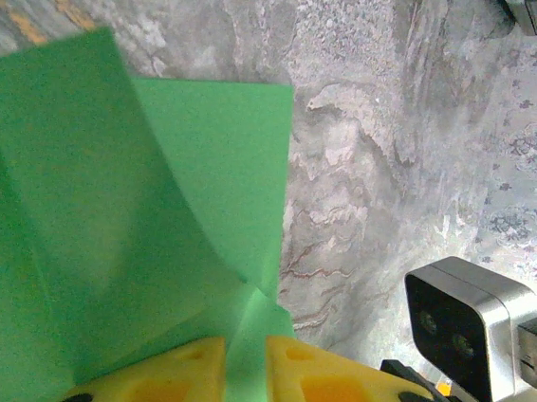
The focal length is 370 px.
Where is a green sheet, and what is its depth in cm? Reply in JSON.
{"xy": [105, 210], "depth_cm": 6.3}
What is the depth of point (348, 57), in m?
0.119
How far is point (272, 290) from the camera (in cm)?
11.3
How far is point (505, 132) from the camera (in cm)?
52.4
